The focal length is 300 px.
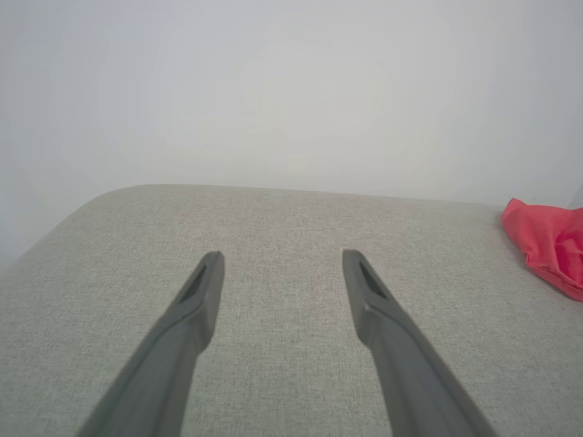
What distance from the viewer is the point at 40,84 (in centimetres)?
54.2

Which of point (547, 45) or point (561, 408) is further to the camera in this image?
point (547, 45)

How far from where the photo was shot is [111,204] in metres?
0.434

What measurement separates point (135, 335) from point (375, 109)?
54.9 centimetres

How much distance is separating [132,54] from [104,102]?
11.3 cm

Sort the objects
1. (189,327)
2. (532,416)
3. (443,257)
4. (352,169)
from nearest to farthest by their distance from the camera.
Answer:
(189,327), (532,416), (443,257), (352,169)

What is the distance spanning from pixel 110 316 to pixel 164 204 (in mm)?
206

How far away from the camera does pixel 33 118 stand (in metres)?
0.573

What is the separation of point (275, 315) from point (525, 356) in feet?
0.688

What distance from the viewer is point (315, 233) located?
37.1 centimetres

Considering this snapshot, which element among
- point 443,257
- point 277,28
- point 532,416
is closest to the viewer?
point 532,416

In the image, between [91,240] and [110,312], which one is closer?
[110,312]

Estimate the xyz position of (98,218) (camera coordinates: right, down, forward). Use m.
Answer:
(-0.267, 0.000, 0.403)

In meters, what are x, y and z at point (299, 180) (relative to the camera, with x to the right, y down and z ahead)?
(0.017, -0.085, 0.659)

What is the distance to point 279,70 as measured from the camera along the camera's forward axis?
1.784ft

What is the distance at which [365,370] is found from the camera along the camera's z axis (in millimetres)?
227

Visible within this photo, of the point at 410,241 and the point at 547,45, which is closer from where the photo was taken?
the point at 410,241

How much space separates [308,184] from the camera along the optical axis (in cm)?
66.2

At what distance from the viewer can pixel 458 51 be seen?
535 mm

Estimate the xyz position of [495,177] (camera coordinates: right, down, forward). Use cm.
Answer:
(46.1, -9.3, 66.9)

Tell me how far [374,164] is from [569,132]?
426 mm

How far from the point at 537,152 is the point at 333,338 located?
0.686 m

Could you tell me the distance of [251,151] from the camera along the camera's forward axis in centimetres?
62.3
